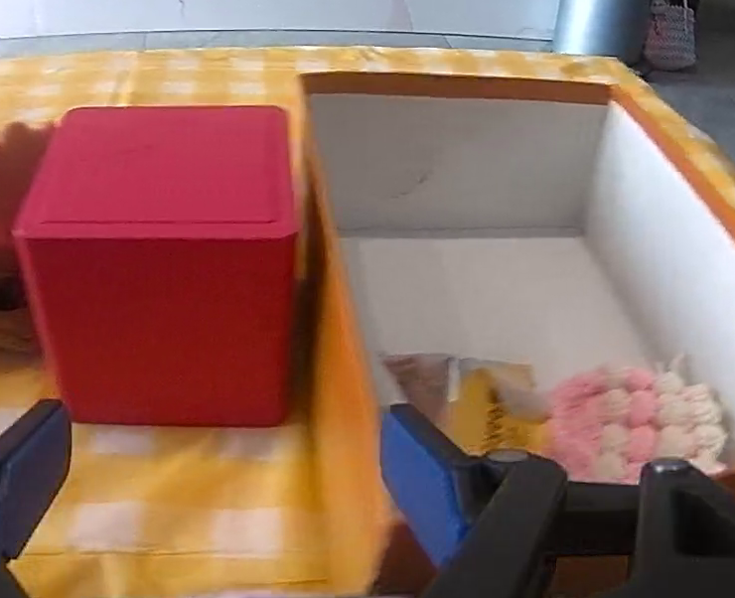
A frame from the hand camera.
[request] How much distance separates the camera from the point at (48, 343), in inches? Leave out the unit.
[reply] 12.4
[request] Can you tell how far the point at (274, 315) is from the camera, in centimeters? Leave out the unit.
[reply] 31.8
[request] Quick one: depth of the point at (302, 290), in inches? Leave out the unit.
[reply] 14.3
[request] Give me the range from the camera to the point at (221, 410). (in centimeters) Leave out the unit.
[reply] 35.3
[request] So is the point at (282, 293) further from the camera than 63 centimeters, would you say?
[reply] no
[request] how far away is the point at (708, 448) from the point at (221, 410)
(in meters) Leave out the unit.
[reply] 0.237
